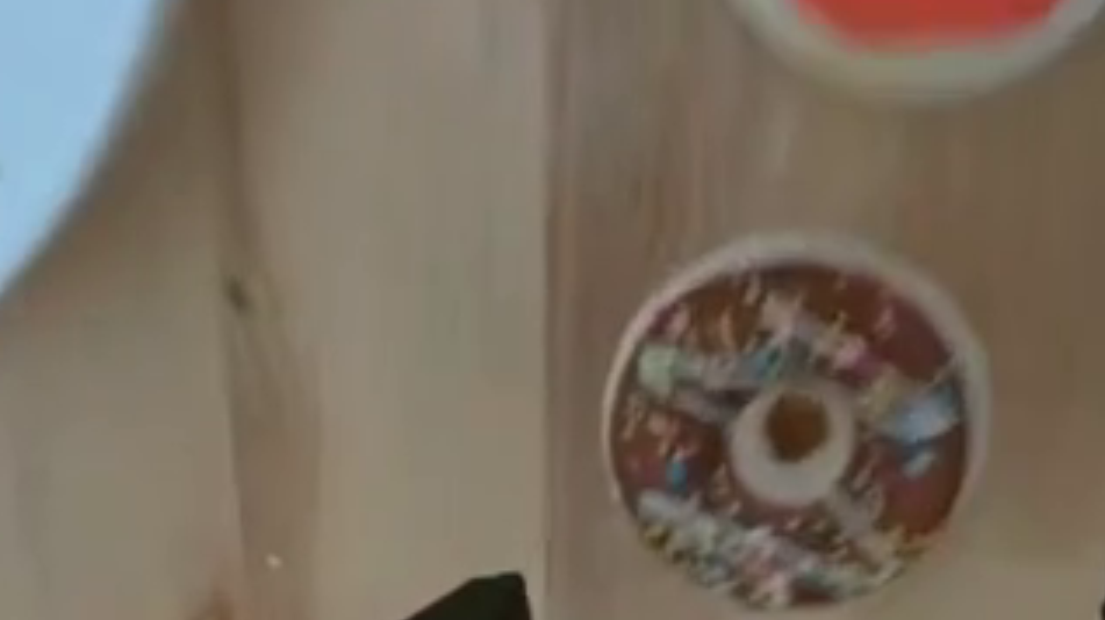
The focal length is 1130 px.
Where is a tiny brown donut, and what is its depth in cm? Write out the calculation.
Location: (799, 381)
Opposite edges: (625, 336), (962, 505)
Apparent size = √((962 - 625)² + (505 - 336)²) = 377 px
True size ≈ 5.2 cm
Distance = focal length × true size / apparent size = 1130 × 5.2 / 377 = 15.6 cm
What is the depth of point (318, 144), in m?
0.154
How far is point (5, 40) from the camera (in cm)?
14.0
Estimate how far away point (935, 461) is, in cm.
15.2
